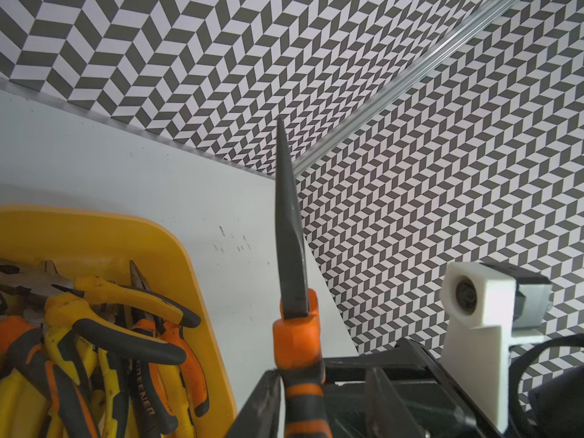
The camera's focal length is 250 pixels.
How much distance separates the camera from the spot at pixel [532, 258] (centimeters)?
51.3 cm
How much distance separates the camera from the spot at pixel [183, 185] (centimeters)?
48.3 cm
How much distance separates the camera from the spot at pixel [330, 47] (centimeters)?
46.7 cm
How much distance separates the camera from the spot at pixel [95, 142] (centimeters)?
38.8 cm
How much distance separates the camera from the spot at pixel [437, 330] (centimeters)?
60.1 cm
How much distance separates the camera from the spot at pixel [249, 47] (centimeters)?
39.9 cm
